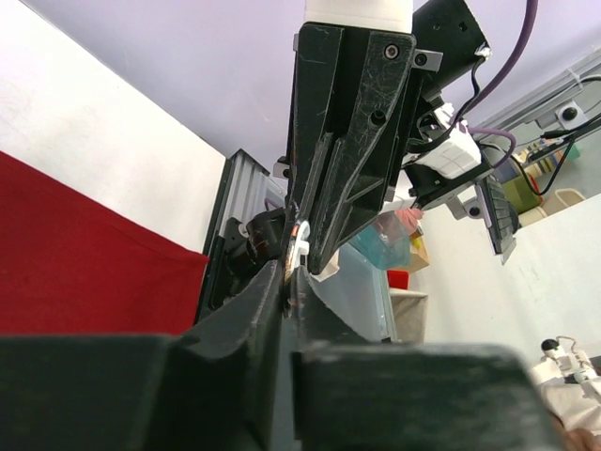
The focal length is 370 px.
Please report the distance between the lens and the point at 185,369. Use cm. Digits only. 4
Please report the distance between the lens and the point at 354,279. Use cm. Digits only. 96
Please report the distance between the lens and the point at 442,165. Use cm. Digits only. 48
Please report the distance between the lens and the point at 247,277. Use cm. Digits only. 61
Please report the distance between the lens and the point at 535,119. Use cm. Digits only. 69
Please report the distance between the lens and the point at 84,192. Use cm. Digits only. 50
